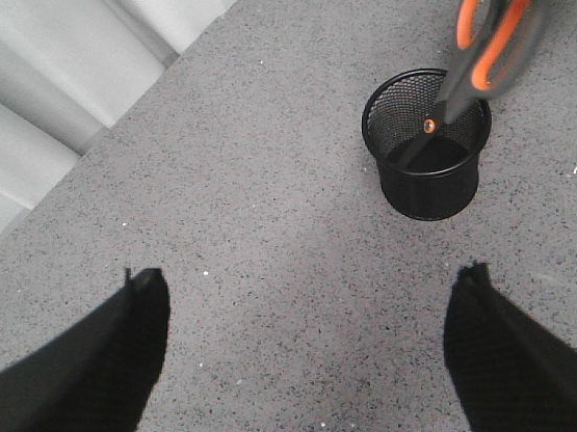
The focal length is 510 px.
From the wrist camera, does the scissors at (x=501, y=47) show up left or right of the gripper? Use a full sentence. With respect to the fingers, the scissors at (x=501, y=47) is located on the right.
If the gripper moves 5.6 inches in the direction it points, is it still short of the scissors at (x=501, y=47), or not? Yes or no? Yes
The scissors at (x=501, y=47) relative to the end effector axis, up/down, as seen from the wrist camera, in inches? Use a full sentence. In the gripper's frame, the scissors at (x=501, y=47) sits relative to its pointing line, up or down, at 1.0 inches up.
